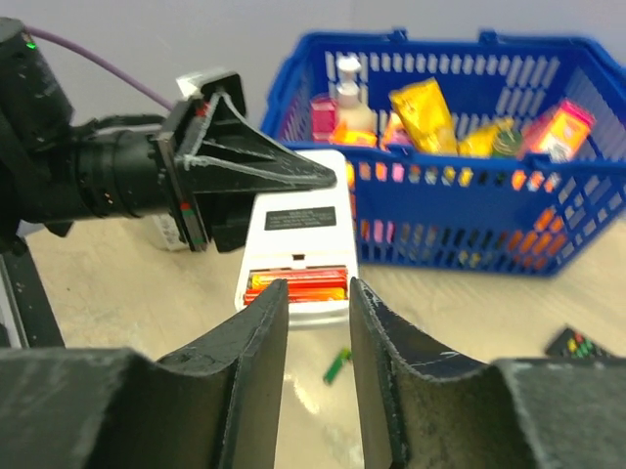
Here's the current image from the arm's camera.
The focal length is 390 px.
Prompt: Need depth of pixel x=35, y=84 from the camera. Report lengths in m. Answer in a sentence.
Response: From the lens, pixel x=35, y=84 is about 0.204 metres away.

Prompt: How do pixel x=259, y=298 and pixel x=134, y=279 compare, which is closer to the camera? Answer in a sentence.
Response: In the depth comparison of pixel x=259, y=298 and pixel x=134, y=279, the closer one is pixel x=259, y=298.

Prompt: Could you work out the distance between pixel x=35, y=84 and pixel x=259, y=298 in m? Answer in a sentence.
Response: distance from pixel x=35, y=84 to pixel x=259, y=298 is roughly 0.188 metres

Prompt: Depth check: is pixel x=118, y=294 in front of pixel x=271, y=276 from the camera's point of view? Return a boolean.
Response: False

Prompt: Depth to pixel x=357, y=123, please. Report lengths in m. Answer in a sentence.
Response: From the lens, pixel x=357, y=123 is about 0.535 metres away.

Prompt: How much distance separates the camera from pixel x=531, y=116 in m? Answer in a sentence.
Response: From where the picture was taken, pixel x=531, y=116 is about 0.574 metres away.

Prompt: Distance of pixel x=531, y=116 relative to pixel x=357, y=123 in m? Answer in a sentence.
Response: From pixel x=357, y=123 to pixel x=531, y=116 it is 0.270 metres.

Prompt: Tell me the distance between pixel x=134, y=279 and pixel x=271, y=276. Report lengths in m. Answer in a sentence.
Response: The distance of pixel x=134, y=279 from pixel x=271, y=276 is about 0.414 metres.

